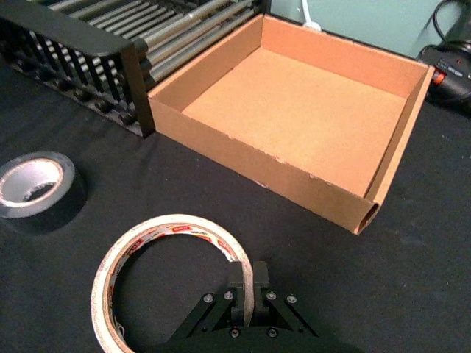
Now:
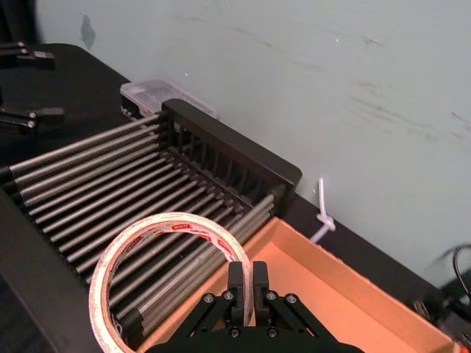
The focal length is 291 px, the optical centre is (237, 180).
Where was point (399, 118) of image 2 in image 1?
out of view
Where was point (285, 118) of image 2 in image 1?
out of view
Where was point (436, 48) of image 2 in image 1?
out of view
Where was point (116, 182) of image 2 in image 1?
[109, 23]
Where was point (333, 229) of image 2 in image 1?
[319, 31]
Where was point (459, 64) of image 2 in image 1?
out of view
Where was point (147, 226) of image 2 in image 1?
moved
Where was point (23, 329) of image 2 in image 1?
[61, 116]
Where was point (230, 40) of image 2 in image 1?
out of view
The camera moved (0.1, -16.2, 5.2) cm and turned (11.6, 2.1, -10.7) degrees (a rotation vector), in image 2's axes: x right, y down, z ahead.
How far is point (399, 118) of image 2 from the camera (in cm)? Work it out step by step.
In image 1: out of view, so can't triangulate
Depth by eye ≈ 31.1 cm
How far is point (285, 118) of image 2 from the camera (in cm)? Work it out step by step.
In image 1: out of view, so can't triangulate
Depth by eye ≈ 40.8 cm
